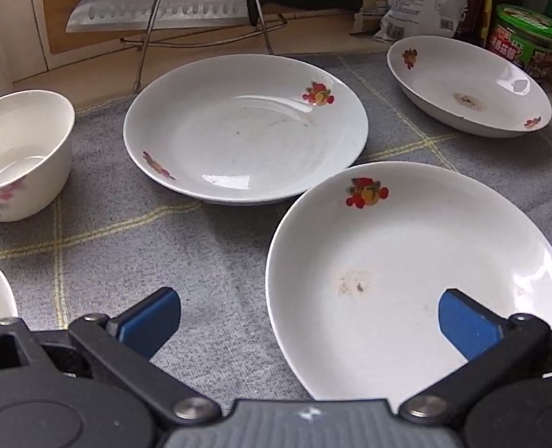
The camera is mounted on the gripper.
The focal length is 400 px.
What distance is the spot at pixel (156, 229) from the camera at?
0.247 meters.
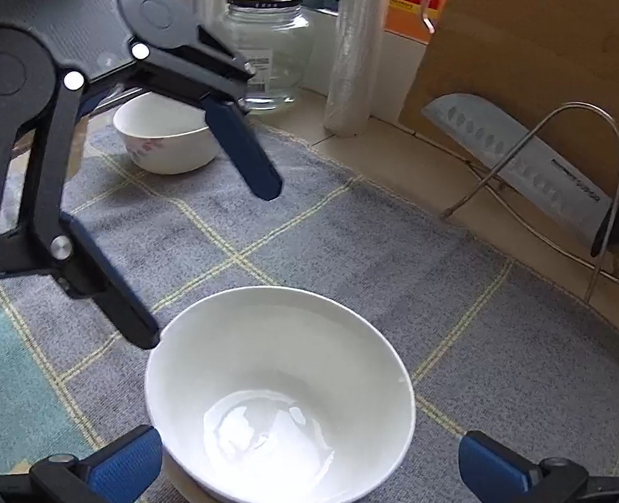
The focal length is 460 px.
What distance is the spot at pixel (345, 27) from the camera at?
0.414 meters.
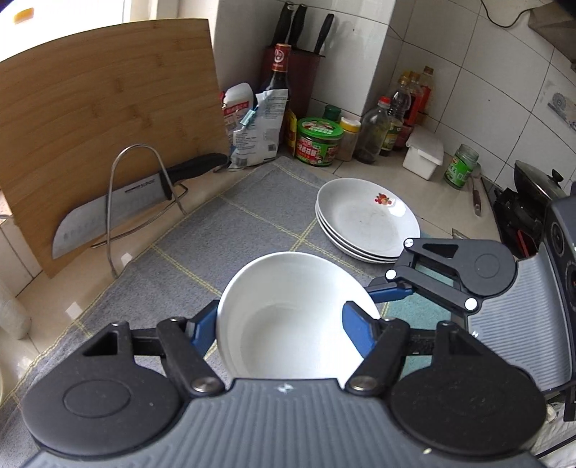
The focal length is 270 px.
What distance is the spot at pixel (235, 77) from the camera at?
0.481 meters.
